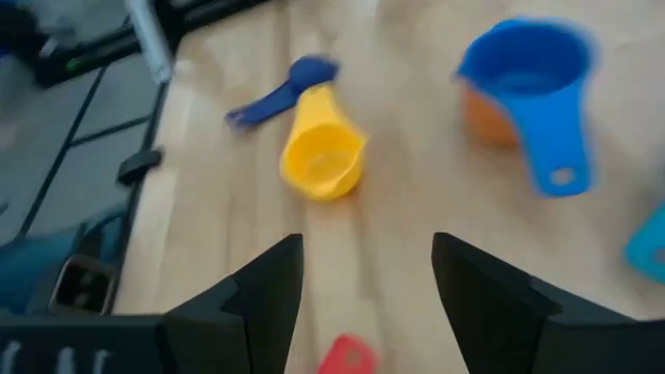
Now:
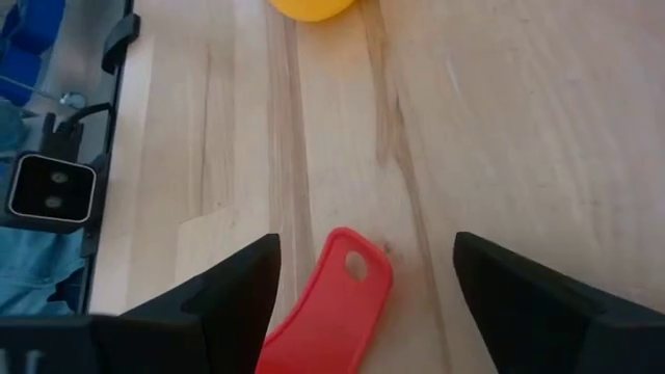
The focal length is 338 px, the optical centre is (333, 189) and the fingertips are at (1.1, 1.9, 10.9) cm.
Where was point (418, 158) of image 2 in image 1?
[384, 299]
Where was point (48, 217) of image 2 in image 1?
[76, 308]
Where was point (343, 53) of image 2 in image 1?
[337, 226]
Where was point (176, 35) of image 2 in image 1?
[200, 179]
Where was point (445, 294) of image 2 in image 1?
out of view
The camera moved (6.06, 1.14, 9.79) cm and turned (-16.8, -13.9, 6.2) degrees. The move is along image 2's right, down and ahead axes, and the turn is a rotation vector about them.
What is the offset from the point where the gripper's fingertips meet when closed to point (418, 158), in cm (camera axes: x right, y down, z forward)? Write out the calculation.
Match in image 1: (384, 299)
Lens distortion: small
Corrected for the turn = (384, 299) rotated by (16.8, 13.9, -6.2) degrees = (475, 189)
Parallax in x = 475 - 418 = 57 px
Pixels from centre = 475 - 333 = 142 px
Depth = (focal length * move right - pixels from centre * move ahead) / parallax = (338 * 6.06 - 142 * 9.79) / 57 = (2048.28 - 1390.18) / 57 = 658.1 / 57 = 11.5 cm
Right of the camera = (x - centre x) * depth / focal length = (418 - 333) * 11.5 / 338 = 2.9 cm
Down from the camera = (y - centre y) * depth / focal length = (158 - 189) * 11.5 / 338 = -1.1 cm
From the fingertips = (right, down, depth) - fingertips = (2.9, -1.1, 11.5) - (1.1, 1.9, 10.9) = (1.8, -3.0, 0.6) cm
Would the fingertips close on that exact spot? no
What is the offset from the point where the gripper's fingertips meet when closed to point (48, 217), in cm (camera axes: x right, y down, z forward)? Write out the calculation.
Match in image 1: (76, 308)
Lens distortion: small
Corrected for the turn = (76, 308) rotated by (16.8, 13.9, -6.2) degrees = (204, 214)
Parallax in x = 204 - 48 = 156 px
Pixels from centre = 204 - 333 = -129 px
Depth = (focal length * move right - pixels from centre * move ahead) / parallax = (338 * 6.06 - (-129) * 9.79) / 156 = (2048.28 - (-1262.91)) / 156 = 3311.19 / 156 = 21.2 cm
Right of the camera ≈ -18.2 cm
Down from the camera ≈ 1.8 cm
From the fingertips = (right, down, depth) - fingertips = (-18.2, 1.8, 21.2) - (1.1, 1.9, 10.9) = (-19.3, -0.1, 10.3) cm
Would the fingertips close on that exact spot? no
